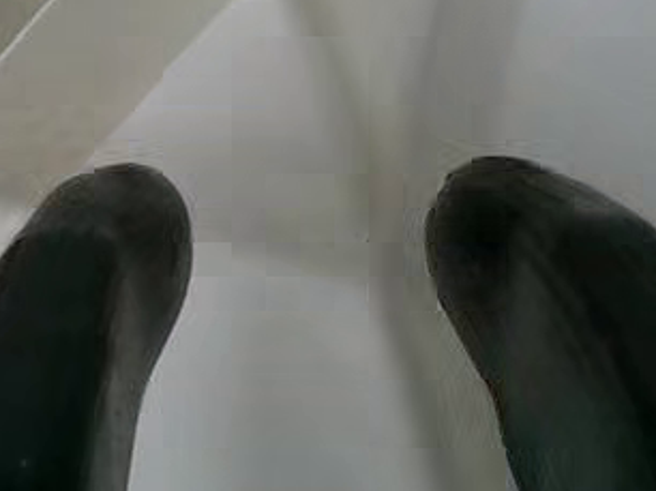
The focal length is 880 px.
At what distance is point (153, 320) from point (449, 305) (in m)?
0.036

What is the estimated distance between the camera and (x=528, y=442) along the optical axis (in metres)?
0.084

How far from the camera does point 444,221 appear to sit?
9.9cm

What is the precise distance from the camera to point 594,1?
133 millimetres

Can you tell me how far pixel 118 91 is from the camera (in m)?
0.162

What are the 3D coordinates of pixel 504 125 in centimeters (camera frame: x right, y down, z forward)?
(2.7, -1.9, 13.5)

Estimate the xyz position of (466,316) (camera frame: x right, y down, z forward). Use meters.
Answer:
(0.015, 0.007, 0.097)

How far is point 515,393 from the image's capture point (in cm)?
8.7

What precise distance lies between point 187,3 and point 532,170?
0.091 metres

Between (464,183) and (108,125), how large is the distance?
0.297ft

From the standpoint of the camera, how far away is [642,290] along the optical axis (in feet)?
0.235

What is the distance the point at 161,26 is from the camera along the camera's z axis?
0.527 ft

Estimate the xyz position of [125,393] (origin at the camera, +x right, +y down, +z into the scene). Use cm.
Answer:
(-1.7, 1.2, 7.2)

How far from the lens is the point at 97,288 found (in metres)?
0.070

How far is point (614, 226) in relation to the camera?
79 millimetres
